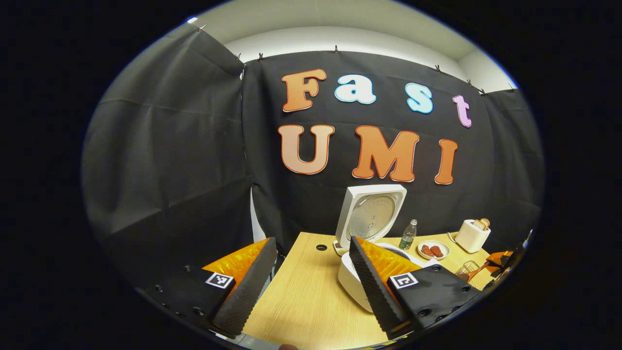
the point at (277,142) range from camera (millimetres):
920
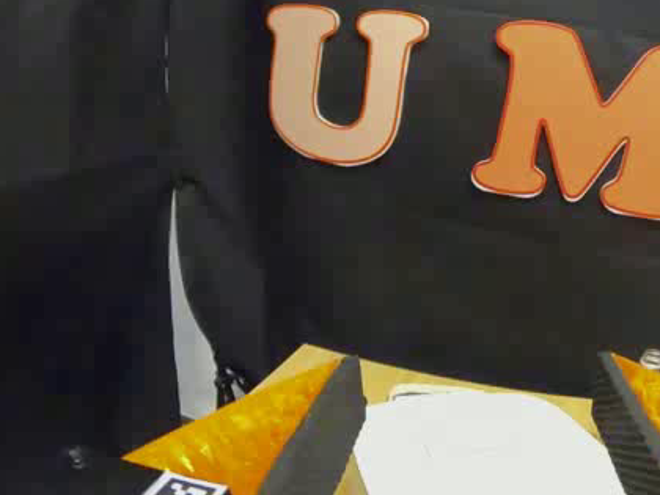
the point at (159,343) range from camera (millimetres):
1142
